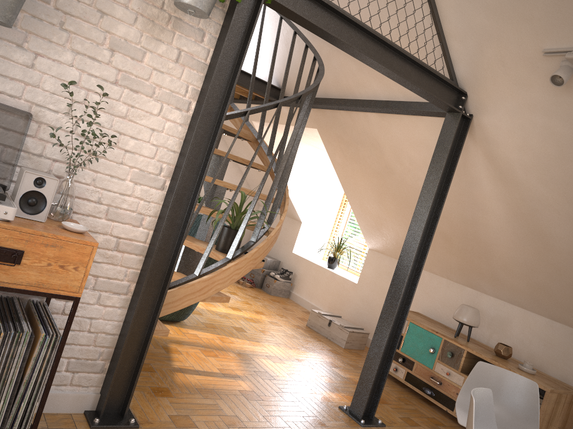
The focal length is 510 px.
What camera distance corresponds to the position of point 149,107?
2.53 metres

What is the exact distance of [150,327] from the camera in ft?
8.94

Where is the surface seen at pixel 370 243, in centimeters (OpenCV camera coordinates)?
(104, 35, 630)

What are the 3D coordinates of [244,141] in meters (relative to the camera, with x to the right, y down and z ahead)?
(-0.61, -1.06, 7.41)

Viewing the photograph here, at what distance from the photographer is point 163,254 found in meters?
2.70

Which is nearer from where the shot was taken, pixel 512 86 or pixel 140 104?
pixel 140 104

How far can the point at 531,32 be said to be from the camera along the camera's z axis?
9.83 ft

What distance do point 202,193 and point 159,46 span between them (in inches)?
219

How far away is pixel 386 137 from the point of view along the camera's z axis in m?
4.73

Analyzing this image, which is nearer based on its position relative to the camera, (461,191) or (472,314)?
(461,191)

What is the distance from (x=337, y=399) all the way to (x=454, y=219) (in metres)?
1.92

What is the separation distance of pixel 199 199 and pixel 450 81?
15.8ft

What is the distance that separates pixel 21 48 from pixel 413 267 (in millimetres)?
2872

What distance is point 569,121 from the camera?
3.18 metres

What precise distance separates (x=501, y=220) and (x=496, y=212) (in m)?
0.08

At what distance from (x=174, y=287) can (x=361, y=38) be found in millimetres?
1872

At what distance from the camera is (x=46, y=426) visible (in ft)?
8.03

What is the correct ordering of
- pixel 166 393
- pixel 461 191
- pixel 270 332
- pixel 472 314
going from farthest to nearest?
1. pixel 270 332
2. pixel 472 314
3. pixel 461 191
4. pixel 166 393

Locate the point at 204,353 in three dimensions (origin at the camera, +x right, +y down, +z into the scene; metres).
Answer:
(-0.64, 1.09, 4.10)

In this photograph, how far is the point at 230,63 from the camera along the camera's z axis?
8.76 feet

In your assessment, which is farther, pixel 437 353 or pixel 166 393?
pixel 437 353

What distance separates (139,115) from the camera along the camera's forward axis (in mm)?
2510

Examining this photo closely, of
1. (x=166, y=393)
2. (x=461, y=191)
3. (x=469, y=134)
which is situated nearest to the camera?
(x=166, y=393)
